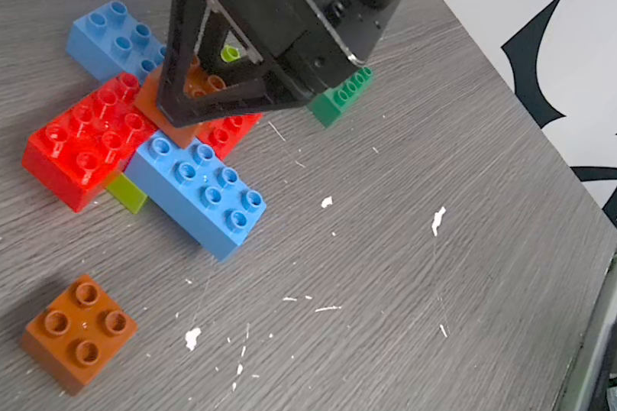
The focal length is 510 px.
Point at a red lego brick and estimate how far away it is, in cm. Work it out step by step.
Pixel: (79, 150)
Edge pixels: (44, 184), (137, 95)
Apparent size = sqrt((137 - 44)**2 + (184 - 95)**2) = 129 px
Physical size ~ 5.8 cm
Distance = focal length * physical size / apparent size = 510 * 5.8 / 129 = 22.9 cm
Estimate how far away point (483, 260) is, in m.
0.419
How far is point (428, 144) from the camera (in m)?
0.455
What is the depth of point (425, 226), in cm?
39.7
